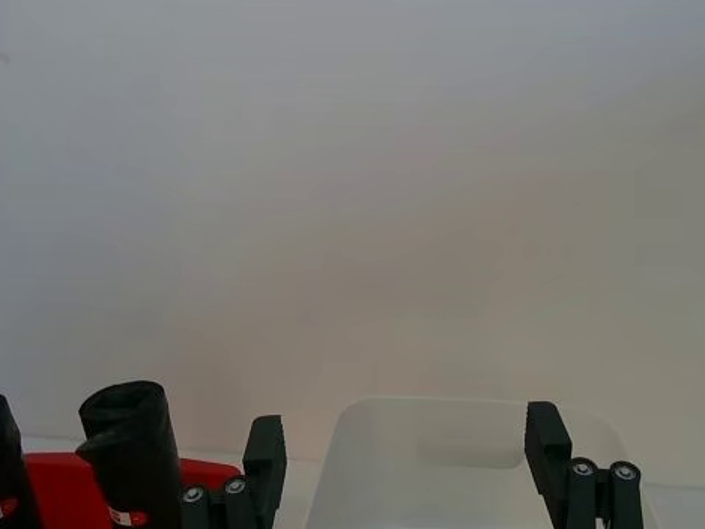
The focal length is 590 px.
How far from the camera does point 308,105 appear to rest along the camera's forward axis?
0.41 metres

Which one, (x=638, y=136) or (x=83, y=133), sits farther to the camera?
(x=83, y=133)

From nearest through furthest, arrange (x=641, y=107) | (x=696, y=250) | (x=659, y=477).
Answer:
(x=641, y=107)
(x=696, y=250)
(x=659, y=477)

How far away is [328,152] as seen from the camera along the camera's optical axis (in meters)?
0.42

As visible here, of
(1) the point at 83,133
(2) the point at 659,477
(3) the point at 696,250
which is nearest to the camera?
(3) the point at 696,250

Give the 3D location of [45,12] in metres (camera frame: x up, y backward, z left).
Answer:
(0.177, -0.422, 0.215)

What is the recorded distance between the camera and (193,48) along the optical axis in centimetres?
41.3

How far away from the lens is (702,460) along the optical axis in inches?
18.56

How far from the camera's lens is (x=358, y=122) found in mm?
412

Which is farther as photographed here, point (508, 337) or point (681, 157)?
point (508, 337)

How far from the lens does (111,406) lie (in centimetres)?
35.8

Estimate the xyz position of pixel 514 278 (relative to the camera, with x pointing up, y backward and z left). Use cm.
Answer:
(-1.1, -43.7, -12.2)

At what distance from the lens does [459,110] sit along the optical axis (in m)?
0.40

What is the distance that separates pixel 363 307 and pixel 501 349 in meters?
0.11

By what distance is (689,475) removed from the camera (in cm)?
47.9

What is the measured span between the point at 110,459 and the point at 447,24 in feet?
1.09

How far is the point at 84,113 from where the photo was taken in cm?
44.6

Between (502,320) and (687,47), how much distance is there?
22.7cm

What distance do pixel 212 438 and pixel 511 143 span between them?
36.9 cm

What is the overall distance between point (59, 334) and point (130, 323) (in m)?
0.07

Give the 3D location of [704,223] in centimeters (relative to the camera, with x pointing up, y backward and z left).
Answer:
(2.9, -39.5, -24.5)

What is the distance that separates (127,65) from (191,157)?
7.7 centimetres

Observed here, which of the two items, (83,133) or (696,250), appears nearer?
(696,250)
